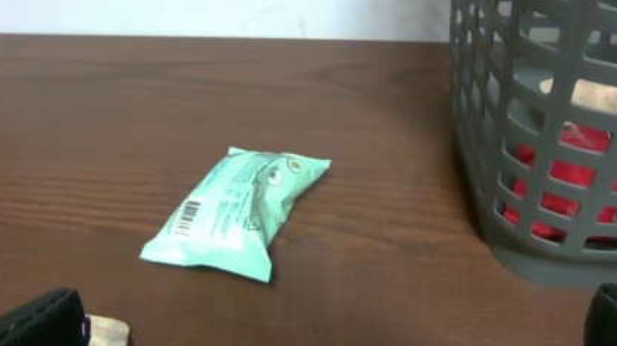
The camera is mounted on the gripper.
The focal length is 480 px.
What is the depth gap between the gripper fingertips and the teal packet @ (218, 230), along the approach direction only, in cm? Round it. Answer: 17
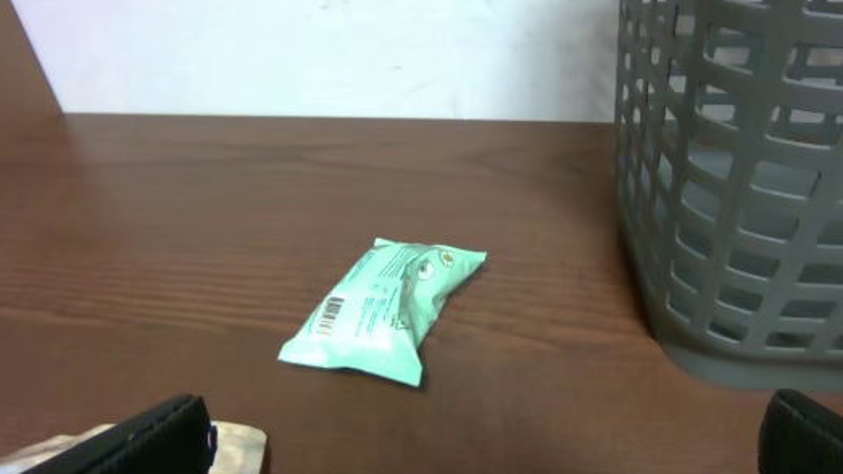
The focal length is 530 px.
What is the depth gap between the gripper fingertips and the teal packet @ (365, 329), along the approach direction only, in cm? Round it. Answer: 17
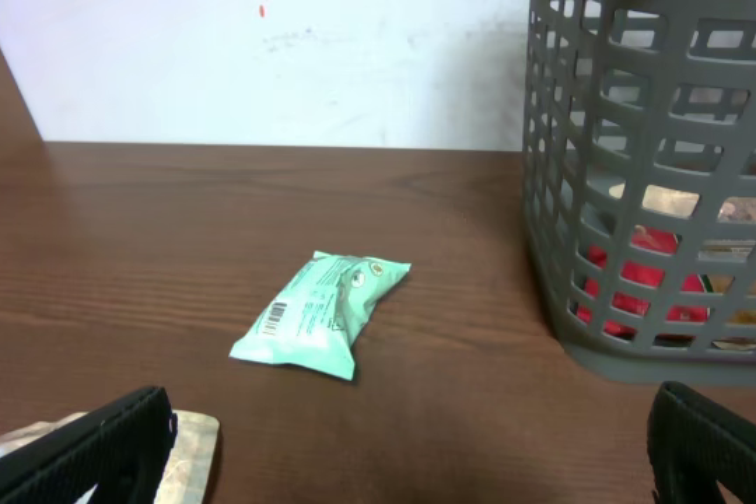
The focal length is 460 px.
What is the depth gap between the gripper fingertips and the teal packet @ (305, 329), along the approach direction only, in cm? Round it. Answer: 17
